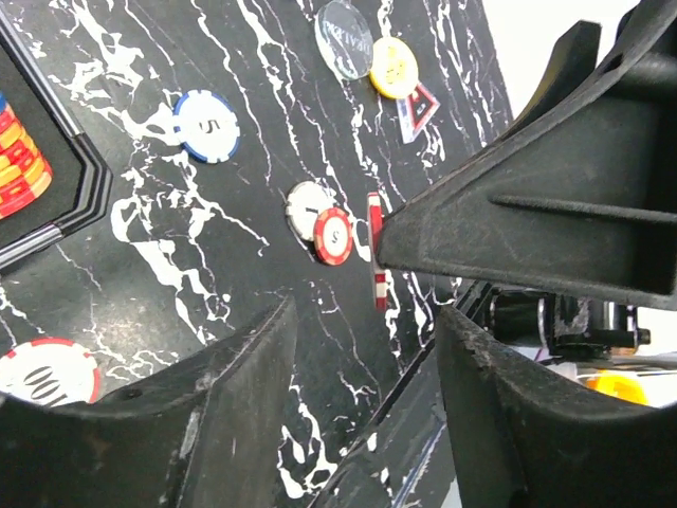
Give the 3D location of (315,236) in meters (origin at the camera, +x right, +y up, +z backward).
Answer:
(-0.014, 0.012, -0.306)

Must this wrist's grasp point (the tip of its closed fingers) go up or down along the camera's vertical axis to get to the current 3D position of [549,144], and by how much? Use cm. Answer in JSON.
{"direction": "up", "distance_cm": 5.0}

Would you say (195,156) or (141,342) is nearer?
(141,342)

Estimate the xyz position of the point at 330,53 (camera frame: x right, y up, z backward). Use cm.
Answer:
(-0.5, 14.7, -33.8)

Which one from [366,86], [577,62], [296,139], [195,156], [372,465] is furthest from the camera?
[366,86]

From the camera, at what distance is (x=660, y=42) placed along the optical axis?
4.74 inches

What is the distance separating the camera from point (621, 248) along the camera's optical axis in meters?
0.126

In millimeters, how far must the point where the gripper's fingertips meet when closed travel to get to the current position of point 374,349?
210

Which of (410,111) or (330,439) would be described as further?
(410,111)

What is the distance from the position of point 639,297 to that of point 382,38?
0.328m

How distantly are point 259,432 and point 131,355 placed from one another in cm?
15.7

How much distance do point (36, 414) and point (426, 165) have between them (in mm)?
418

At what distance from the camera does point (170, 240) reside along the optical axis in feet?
0.781

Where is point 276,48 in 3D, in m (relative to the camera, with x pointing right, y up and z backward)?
(-0.040, 0.134, -0.301)

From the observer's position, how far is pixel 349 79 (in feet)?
1.161

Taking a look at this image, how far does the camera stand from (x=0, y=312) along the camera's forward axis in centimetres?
18.4

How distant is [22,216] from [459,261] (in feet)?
0.440

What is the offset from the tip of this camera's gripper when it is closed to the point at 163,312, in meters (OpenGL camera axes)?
(-0.094, -0.010, -0.083)

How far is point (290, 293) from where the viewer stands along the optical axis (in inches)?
11.54

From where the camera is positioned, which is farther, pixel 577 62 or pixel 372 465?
pixel 372 465

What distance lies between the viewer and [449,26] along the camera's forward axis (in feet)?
1.597

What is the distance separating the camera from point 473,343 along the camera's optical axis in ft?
0.340

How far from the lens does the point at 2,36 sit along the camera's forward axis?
14.9 centimetres

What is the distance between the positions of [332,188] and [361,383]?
5.66 inches

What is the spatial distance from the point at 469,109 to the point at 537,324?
0.810 ft

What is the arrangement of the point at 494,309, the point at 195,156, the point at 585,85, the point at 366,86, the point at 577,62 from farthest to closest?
the point at 494,309 → the point at 366,86 → the point at 195,156 → the point at 577,62 → the point at 585,85

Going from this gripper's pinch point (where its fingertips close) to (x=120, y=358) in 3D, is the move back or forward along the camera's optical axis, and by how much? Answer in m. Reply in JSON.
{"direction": "forward", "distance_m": 0.066}
